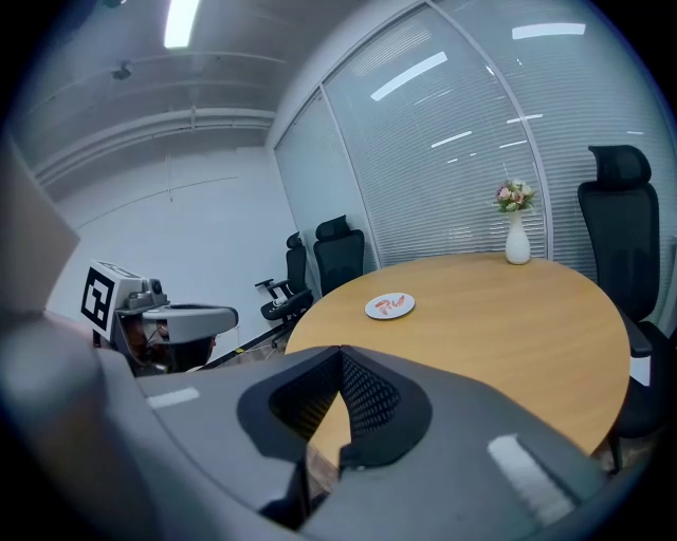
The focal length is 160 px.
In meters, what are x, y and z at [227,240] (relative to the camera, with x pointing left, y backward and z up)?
(1.324, -1.626, 0.317)

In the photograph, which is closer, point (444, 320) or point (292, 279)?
point (444, 320)

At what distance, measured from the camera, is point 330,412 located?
0.199 m

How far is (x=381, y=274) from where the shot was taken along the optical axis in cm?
82.0

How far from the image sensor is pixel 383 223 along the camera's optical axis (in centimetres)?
108.4

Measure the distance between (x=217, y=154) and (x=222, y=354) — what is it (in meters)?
2.493

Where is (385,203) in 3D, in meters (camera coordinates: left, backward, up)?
(-0.299, -1.013, 0.432)

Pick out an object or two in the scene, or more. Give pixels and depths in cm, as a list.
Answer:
- plate (388,308): 46.3 cm

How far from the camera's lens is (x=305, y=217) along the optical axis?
5.664ft

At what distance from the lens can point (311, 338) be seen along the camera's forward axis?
42.4 centimetres

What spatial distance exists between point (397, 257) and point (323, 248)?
63.6 centimetres

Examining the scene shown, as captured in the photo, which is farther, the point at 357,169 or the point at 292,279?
the point at 292,279

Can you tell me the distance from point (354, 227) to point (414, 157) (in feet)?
2.183

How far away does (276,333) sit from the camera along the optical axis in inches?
74.77

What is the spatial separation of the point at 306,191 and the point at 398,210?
103.7 cm

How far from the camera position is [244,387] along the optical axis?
4.4 centimetres

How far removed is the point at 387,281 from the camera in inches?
27.19

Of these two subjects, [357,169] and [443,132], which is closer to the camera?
[443,132]
